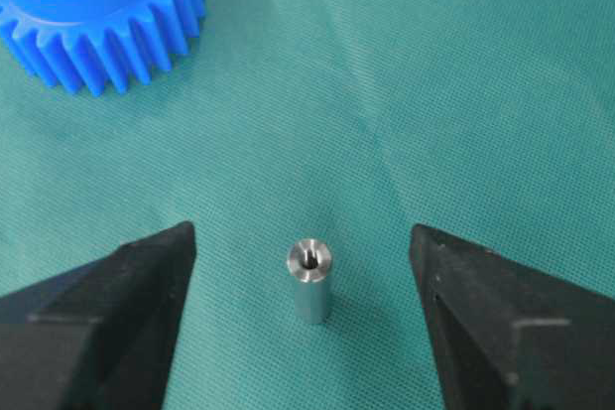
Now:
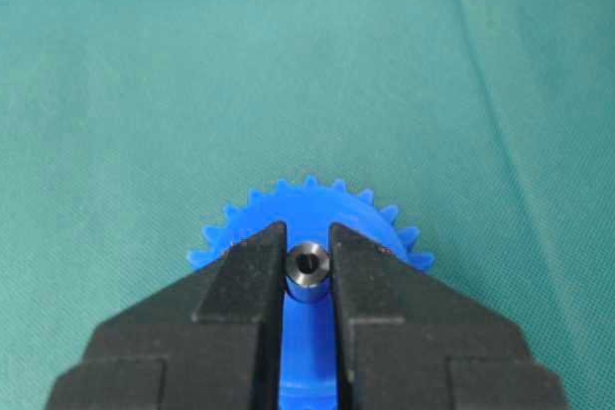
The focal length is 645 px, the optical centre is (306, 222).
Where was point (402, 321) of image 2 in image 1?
on the gripper
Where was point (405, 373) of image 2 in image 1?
on the gripper
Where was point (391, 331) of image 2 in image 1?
on the gripper
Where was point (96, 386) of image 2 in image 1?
on the gripper
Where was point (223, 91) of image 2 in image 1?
out of view
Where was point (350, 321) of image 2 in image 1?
on the gripper
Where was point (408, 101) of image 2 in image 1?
out of view
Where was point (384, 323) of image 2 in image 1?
on the gripper
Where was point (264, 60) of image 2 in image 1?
out of view
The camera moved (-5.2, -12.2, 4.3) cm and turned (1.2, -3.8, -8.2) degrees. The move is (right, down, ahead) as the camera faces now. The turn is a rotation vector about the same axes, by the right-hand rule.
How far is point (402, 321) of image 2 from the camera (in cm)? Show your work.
Match in image 1: it moves with the camera, so can't triangulate
Depth by eye ≈ 9.7 cm
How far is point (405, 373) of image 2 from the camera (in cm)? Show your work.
Match in image 1: it moves with the camera, so can't triangulate
Depth by eye ≈ 8.2 cm
